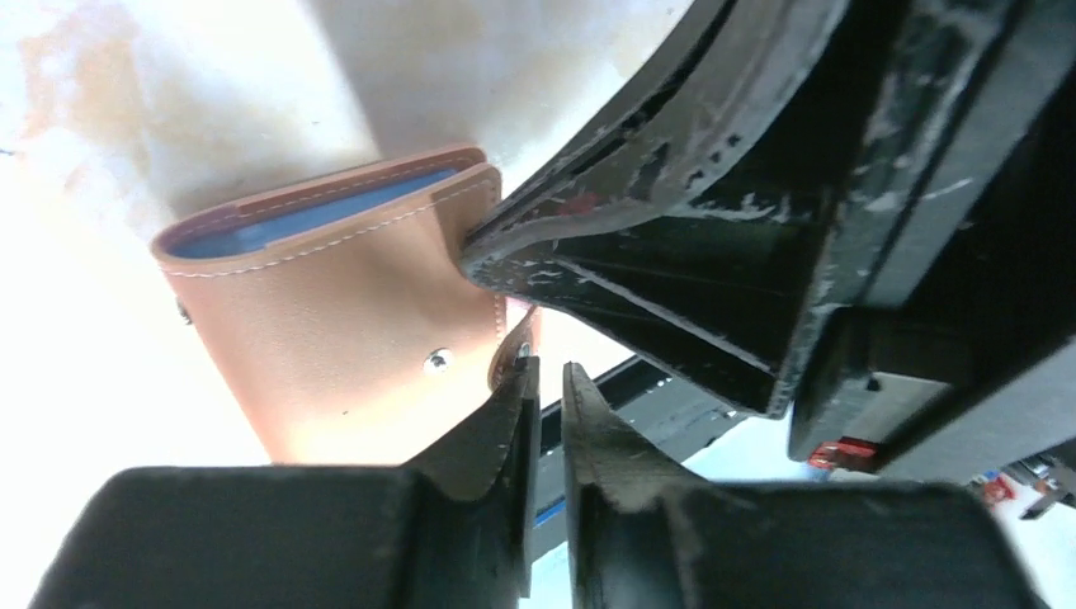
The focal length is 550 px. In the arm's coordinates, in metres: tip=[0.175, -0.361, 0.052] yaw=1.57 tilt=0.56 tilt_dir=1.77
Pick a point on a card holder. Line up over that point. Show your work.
Card holder: pixel (349, 329)
Where the gripper would land: (508, 325)
Offset right in the image ≈ -0.043 m
Offset up in the image ≈ 0.024 m
Image right, in the arm's axes = (cos(yaw), sin(yaw)) = (cos(1.57), sin(1.57)) = (0.001, 1.000)
Image up, in the arm's axes = (-sin(yaw), cos(yaw)) = (-1.000, 0.001)
Move = offset right × image right + offset up × image up = -0.043 × (0.001, 1.000) + 0.024 × (-1.000, 0.001) = (-0.024, -0.043) m
Goal = tip + move = (0.175, -0.361) + (-0.024, -0.043) = (0.151, -0.404) m
Distance to move = √((-0.024)² + (-0.043)²) = 0.049 m
Lined up already (within 0.02 m)? 0.049 ≥ 0.02, so no
